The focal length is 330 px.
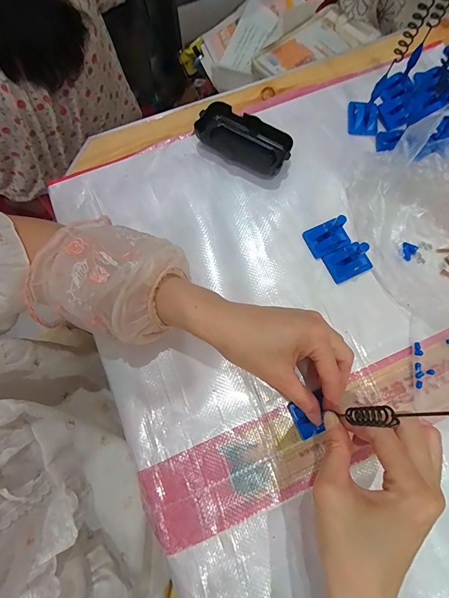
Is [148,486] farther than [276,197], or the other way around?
[276,197]

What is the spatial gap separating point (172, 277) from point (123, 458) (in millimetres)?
241

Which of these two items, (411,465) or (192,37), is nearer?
(411,465)

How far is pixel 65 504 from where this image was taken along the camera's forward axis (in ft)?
0.92

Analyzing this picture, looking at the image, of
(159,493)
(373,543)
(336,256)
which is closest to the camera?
(373,543)

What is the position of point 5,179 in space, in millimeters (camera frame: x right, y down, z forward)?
(-485, -264, 729)

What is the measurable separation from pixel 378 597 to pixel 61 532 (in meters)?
0.23

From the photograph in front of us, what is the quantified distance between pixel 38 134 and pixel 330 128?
54.3 cm

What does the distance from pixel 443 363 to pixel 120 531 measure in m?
0.39

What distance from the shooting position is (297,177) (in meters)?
0.39

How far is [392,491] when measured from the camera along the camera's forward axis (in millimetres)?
204

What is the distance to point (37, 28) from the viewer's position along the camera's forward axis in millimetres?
473

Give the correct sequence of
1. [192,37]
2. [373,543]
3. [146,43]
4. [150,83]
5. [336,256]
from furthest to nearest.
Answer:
[150,83] > [146,43] > [192,37] > [336,256] > [373,543]

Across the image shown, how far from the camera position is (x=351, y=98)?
0.42 meters

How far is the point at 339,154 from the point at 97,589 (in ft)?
1.68

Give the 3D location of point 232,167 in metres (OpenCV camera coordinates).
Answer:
(0.010, -0.157, 0.392)

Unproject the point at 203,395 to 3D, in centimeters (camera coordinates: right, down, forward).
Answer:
(-2.1, 9.5, 32.3)

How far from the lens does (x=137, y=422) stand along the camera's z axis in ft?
1.04

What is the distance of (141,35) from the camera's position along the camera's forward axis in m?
1.16

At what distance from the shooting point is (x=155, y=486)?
305 millimetres

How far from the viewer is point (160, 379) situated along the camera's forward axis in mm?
328

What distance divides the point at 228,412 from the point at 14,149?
66.4 centimetres
